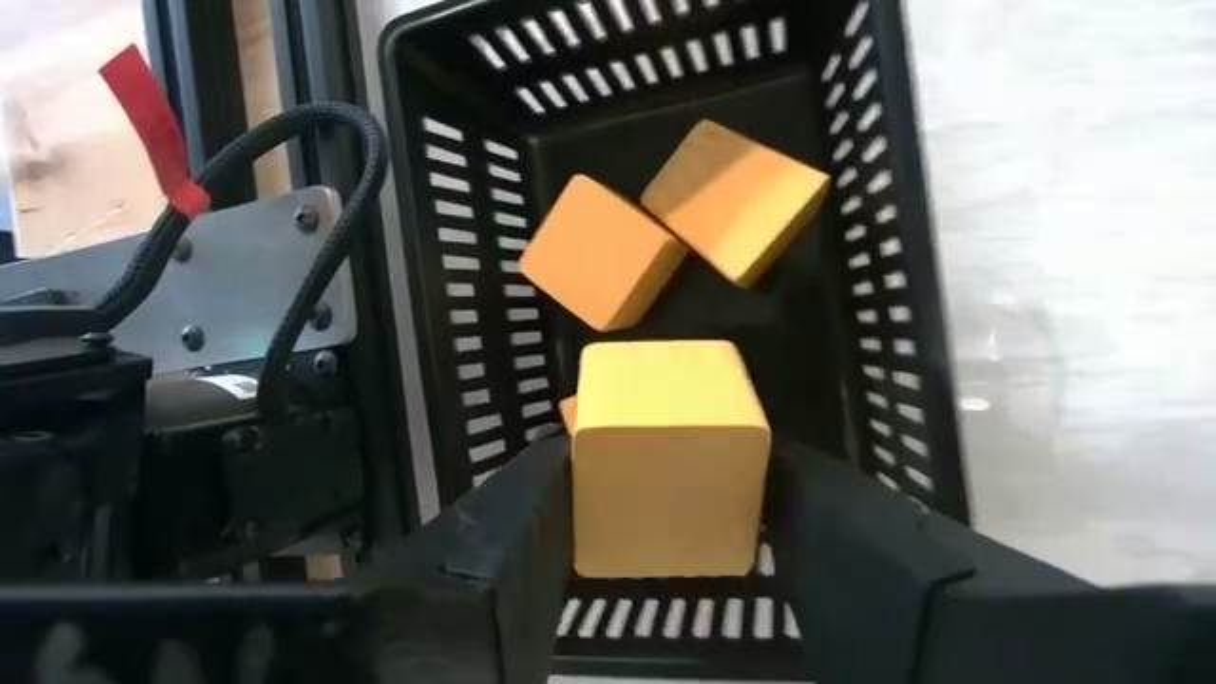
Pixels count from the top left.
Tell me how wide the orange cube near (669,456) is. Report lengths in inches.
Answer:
Around 1.1 in across.
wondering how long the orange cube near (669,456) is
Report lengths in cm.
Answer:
About 4.2 cm.
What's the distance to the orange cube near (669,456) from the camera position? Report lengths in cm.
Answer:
It's about 9.1 cm away.
